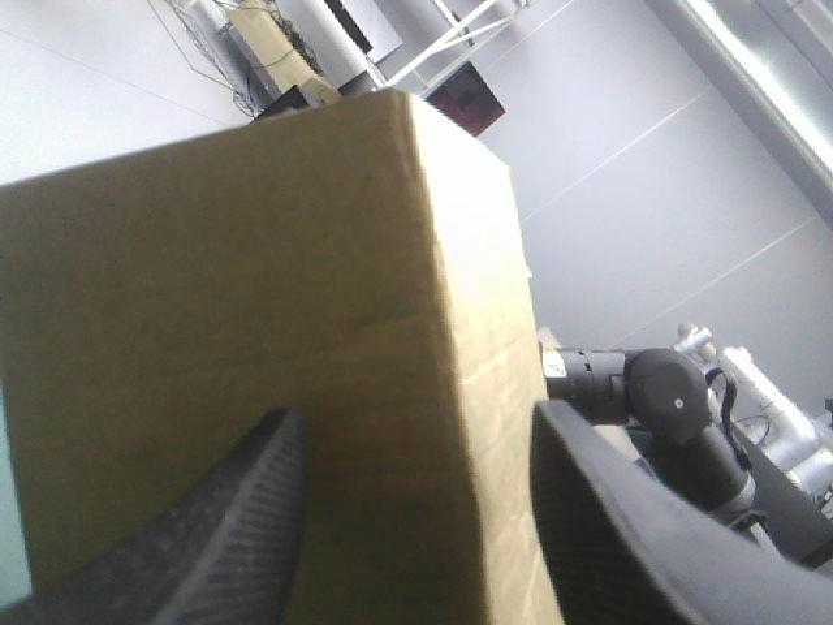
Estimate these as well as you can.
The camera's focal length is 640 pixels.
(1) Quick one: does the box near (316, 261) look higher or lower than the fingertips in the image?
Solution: Higher.
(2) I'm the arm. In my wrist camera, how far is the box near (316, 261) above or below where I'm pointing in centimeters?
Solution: 3.4cm up.
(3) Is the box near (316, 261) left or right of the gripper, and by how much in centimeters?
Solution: 1.9cm left.
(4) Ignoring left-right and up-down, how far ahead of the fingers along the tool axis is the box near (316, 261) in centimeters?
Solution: About 0.9cm.
